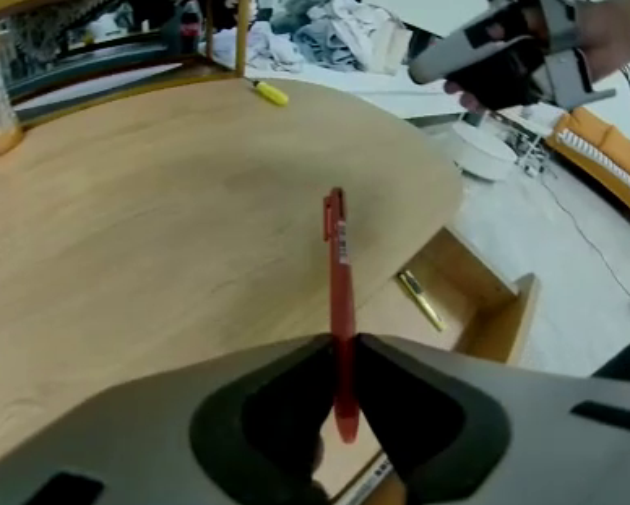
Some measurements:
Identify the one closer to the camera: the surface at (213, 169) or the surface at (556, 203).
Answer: the surface at (213, 169)
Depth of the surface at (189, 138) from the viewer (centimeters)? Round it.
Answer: 27 cm
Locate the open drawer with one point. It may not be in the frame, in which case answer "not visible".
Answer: (517, 315)
